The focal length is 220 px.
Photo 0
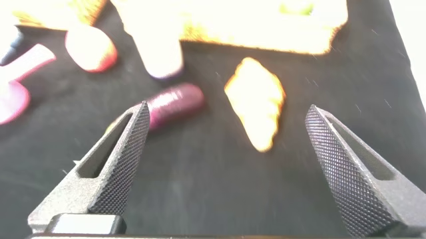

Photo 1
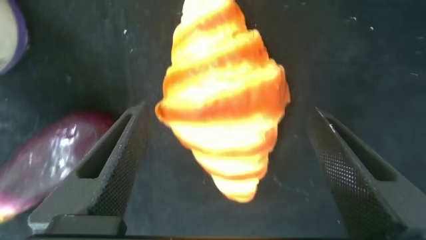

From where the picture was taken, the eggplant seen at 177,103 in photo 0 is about 0.312 m away.
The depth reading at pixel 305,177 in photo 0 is 0.285 m.
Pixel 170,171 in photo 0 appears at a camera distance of 0.301 m.
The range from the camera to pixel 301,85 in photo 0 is 0.357 m.
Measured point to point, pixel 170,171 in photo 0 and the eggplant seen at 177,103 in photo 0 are 0.097 m apart.
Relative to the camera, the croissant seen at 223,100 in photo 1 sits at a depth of 0.119 m.
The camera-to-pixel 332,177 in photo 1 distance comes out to 0.098 m.
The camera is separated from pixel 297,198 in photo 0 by 0.273 m.
